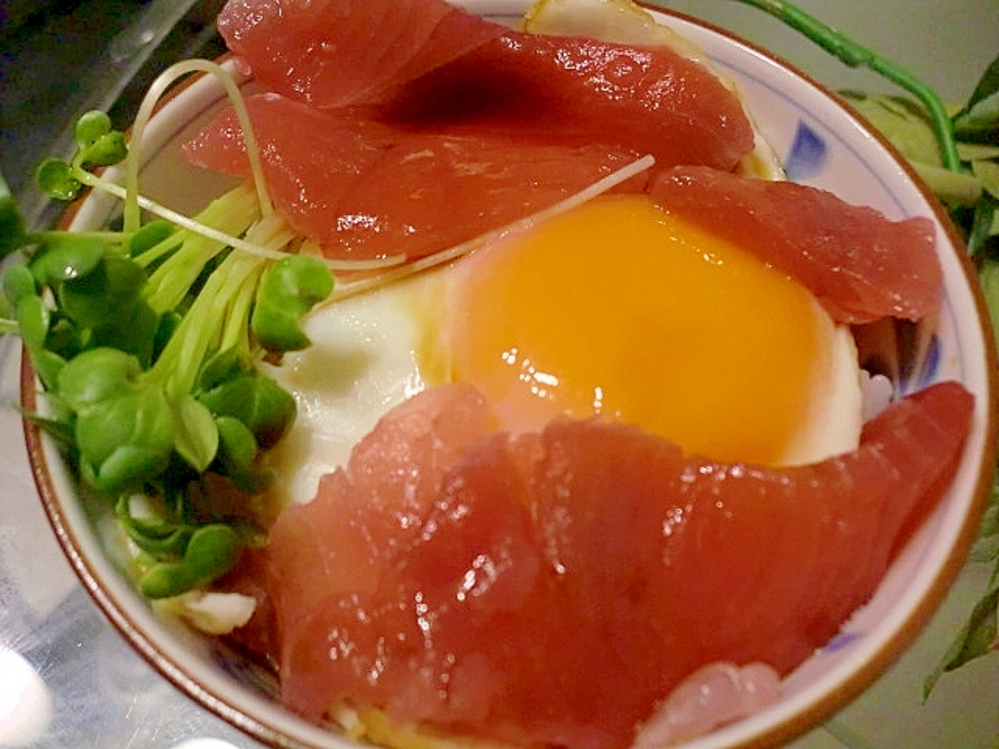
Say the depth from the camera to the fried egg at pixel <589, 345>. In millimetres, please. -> approximately 183 millimetres
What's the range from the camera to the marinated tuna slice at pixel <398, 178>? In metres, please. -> approximately 0.193 metres
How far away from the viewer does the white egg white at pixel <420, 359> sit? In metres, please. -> approximately 0.188 metres
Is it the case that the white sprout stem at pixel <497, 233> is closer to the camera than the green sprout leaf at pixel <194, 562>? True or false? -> false
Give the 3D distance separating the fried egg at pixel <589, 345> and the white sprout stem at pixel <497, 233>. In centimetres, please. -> approximately 2.1 centimetres
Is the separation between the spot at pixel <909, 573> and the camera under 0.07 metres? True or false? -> false
